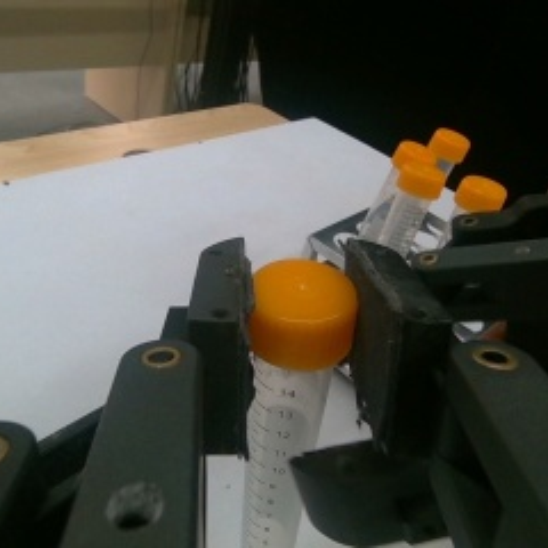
- Give me the width of the orange cap at (304, 311), please. Answer in inches. Tell me briefly.
- Looks like 0.7 inches.
- Camera-to-orange cap at (304, 311) range in inches? Tell me briefly.
- The orange cap at (304, 311) sits about 3.2 inches away.
